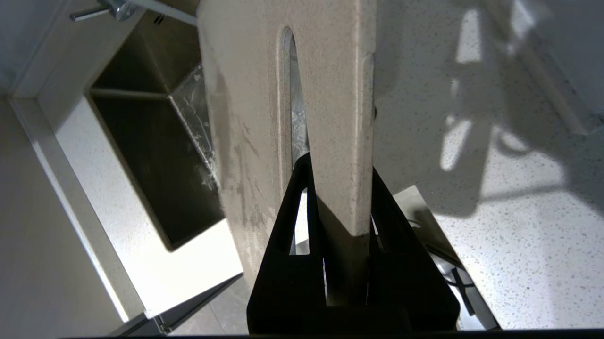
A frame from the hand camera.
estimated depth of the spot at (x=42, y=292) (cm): 60.0
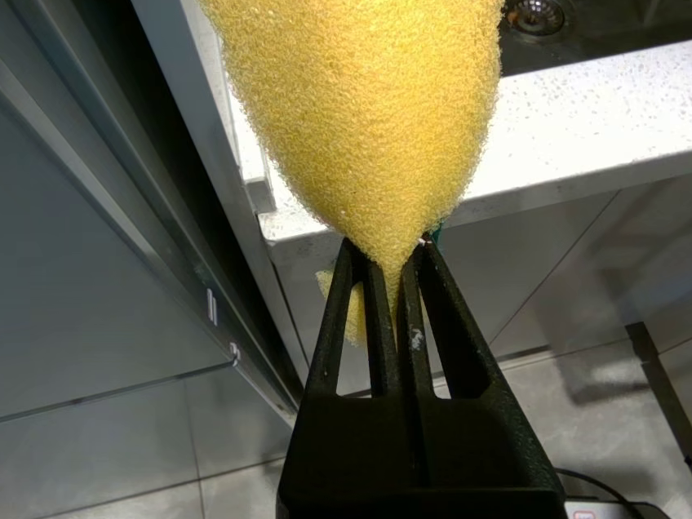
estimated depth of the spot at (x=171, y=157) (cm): 29.4
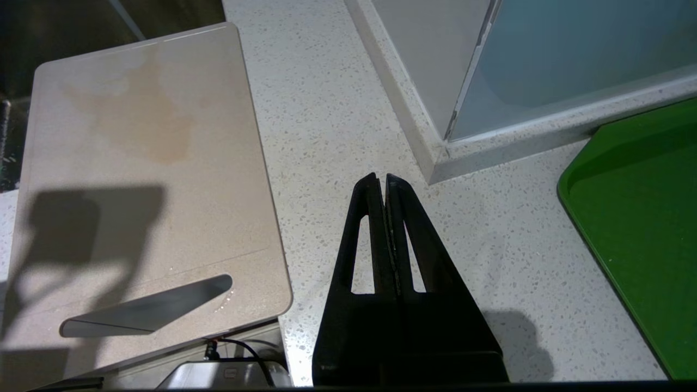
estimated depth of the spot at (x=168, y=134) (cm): 40.0
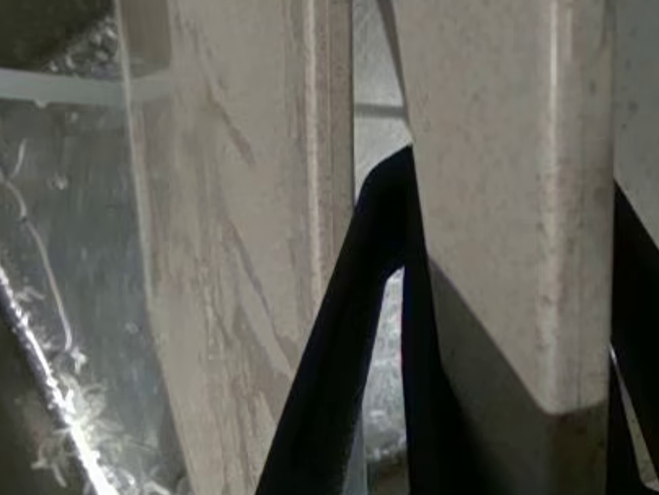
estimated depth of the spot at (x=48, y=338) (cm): 83.8
